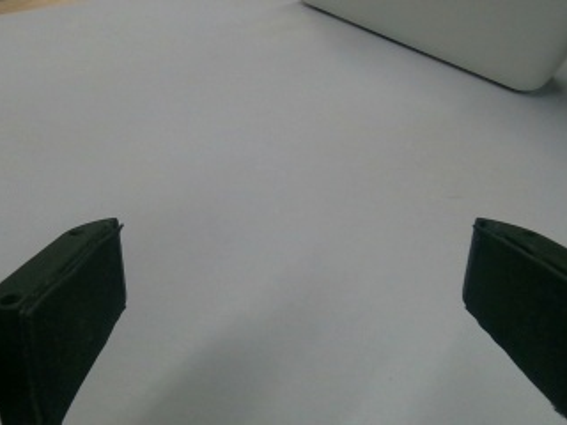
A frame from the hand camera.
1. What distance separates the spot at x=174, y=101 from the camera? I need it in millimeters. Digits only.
256
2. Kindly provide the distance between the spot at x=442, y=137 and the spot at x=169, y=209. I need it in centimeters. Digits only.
19.5
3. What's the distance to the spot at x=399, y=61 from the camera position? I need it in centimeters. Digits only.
35.9
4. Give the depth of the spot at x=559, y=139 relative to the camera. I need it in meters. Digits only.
0.300
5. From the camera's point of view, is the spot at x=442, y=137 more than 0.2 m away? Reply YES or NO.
YES
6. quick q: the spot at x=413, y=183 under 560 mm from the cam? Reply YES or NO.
YES
